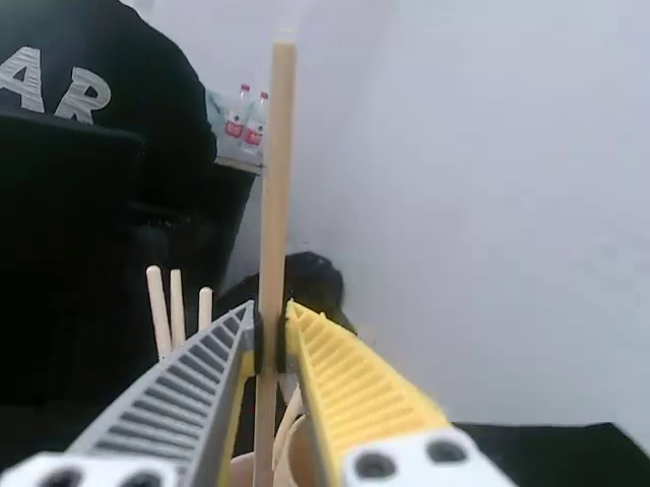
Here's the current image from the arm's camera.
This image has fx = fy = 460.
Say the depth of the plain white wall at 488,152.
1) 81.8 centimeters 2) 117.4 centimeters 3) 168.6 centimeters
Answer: 1)
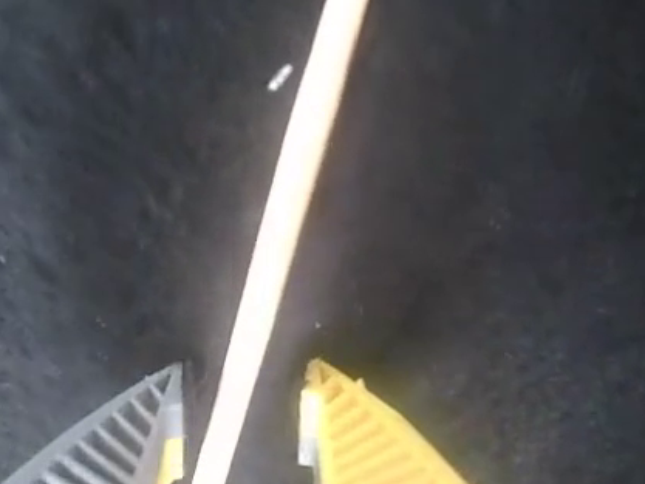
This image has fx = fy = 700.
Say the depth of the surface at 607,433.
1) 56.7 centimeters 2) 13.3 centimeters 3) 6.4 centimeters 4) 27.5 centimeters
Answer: 2)
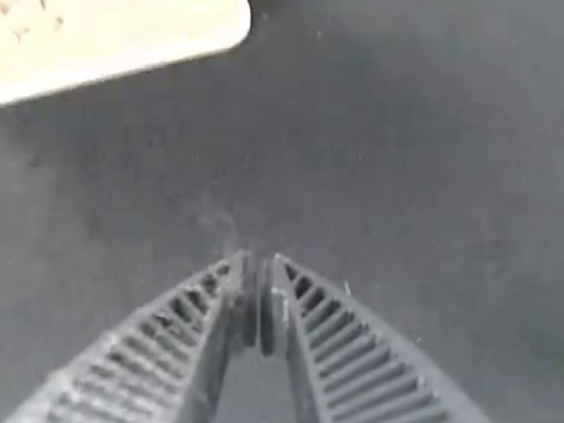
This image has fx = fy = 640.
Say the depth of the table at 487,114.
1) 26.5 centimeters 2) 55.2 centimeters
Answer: 1)
